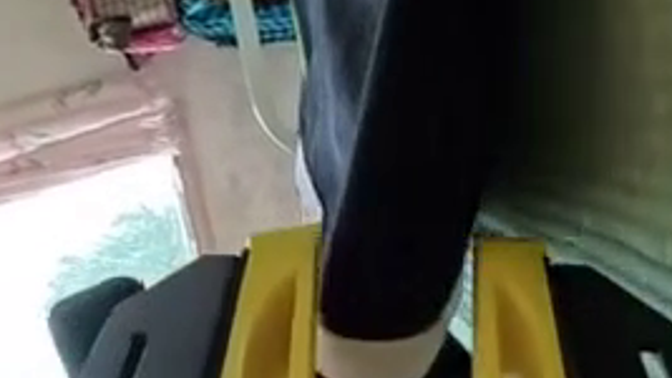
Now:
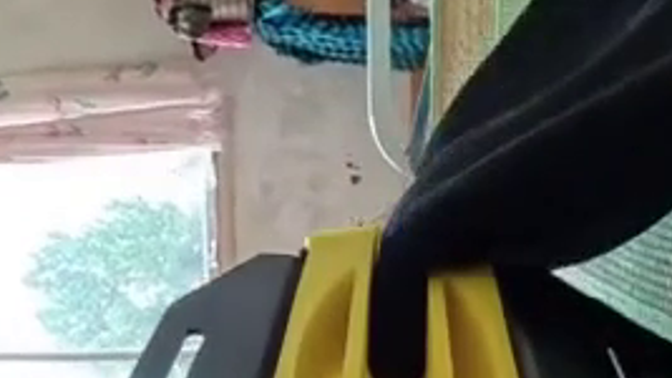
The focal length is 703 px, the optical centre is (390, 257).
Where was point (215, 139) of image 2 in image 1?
[172, 144]
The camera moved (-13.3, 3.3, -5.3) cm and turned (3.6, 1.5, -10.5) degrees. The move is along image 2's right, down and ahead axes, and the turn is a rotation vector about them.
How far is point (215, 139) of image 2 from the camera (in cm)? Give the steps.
Match in image 1: (172, 144)
Lens distortion: too large to triangulate
Estimated depth: about 252.5 cm
